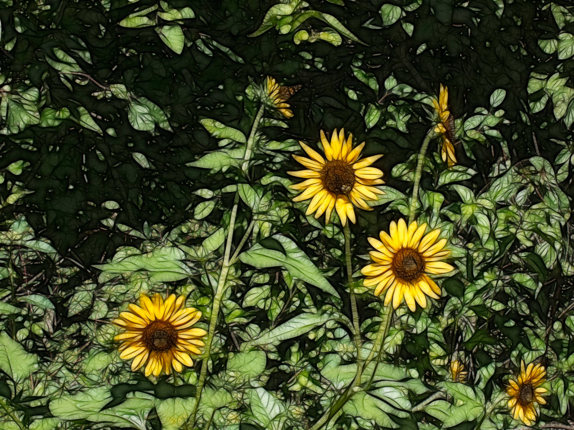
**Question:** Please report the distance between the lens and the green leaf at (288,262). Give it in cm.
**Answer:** 71.9

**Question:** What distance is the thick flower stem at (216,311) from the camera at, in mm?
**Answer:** 731

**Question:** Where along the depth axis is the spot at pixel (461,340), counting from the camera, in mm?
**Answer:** 794

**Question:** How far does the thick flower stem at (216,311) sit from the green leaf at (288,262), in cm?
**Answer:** 8.1

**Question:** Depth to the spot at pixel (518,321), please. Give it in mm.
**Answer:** 803

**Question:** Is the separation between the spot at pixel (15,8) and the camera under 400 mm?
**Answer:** No.

